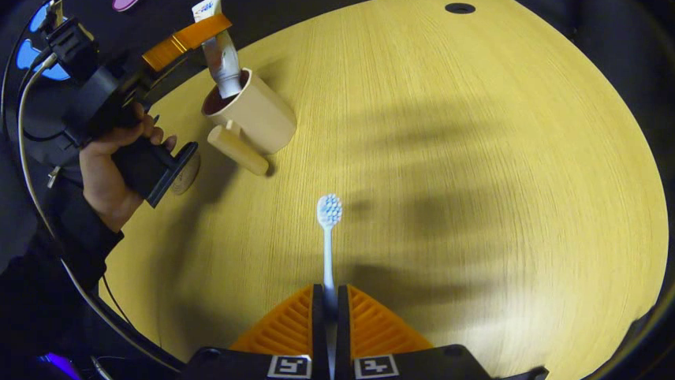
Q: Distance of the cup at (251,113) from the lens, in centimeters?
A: Around 25.8 centimetres.
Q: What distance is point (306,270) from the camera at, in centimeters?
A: That's 24.1 centimetres.
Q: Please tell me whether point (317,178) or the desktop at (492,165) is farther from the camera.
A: The farther one is point (317,178).
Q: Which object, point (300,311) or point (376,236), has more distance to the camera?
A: Point (376,236) is farther.
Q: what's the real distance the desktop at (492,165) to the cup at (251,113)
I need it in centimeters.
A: It's about 25.3 centimetres.
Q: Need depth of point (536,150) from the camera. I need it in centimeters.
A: Looks like 18.5 centimetres.
